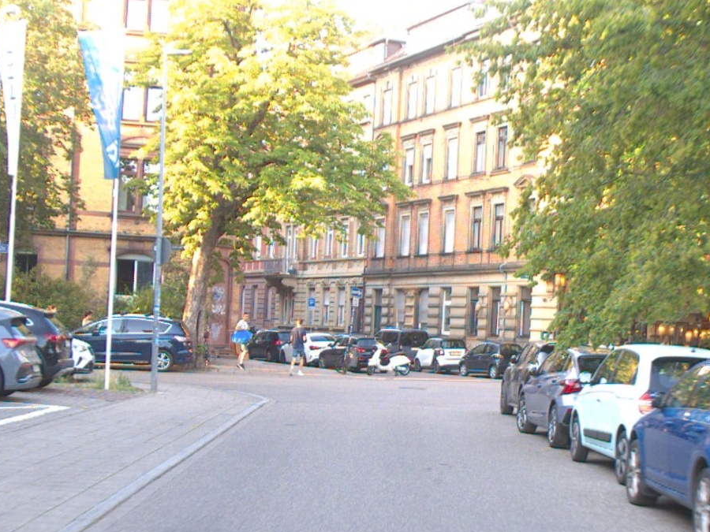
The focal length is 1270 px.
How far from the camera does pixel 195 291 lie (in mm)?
42152

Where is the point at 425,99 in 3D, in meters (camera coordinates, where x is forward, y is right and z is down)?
(66.48, 3.69, -8.21)

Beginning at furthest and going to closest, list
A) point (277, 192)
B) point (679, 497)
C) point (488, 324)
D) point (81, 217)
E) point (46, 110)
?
1. point (488, 324)
2. point (81, 217)
3. point (46, 110)
4. point (277, 192)
5. point (679, 497)

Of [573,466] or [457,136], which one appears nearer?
[573,466]

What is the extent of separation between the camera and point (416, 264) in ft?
216

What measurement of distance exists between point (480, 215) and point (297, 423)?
4099cm

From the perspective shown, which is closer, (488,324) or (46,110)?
(46,110)

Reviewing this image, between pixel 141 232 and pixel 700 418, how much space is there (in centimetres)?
4312

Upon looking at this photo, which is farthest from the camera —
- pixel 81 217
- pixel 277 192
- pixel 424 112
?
pixel 424 112

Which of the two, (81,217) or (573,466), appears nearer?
(573,466)

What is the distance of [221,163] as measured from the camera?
39533mm

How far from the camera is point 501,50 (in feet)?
56.7

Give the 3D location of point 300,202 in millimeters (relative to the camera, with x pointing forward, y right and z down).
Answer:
(41241, -1733, -1940)

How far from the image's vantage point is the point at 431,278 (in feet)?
211

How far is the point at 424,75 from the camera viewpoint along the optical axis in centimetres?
6679

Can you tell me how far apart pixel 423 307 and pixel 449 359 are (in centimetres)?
1015

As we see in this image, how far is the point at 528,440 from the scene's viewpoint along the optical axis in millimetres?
19527

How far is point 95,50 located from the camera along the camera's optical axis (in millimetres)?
27623

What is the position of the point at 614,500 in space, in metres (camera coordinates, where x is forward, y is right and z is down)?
(12.56, 2.60, 2.24)

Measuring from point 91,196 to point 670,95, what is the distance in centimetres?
3963

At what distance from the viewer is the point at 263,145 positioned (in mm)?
45593

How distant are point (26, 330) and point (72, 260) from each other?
1210 inches

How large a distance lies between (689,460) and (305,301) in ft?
225
